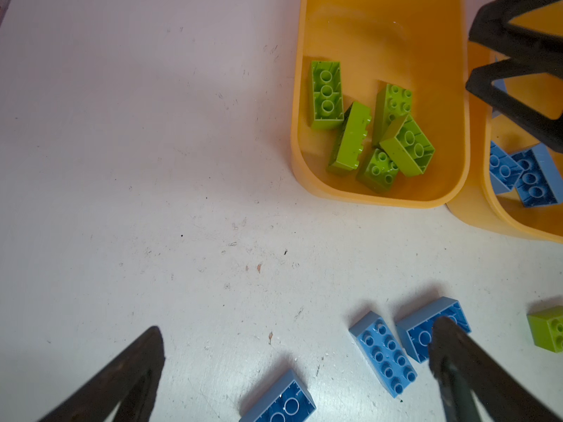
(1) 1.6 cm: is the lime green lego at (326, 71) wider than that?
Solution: Yes.
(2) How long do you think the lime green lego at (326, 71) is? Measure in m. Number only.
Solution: 0.07
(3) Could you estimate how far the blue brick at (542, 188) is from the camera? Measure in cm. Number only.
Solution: 26
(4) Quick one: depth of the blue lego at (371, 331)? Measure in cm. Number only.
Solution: 23
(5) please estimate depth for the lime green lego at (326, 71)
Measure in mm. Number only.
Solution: 252
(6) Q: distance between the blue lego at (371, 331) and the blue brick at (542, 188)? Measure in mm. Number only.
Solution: 246
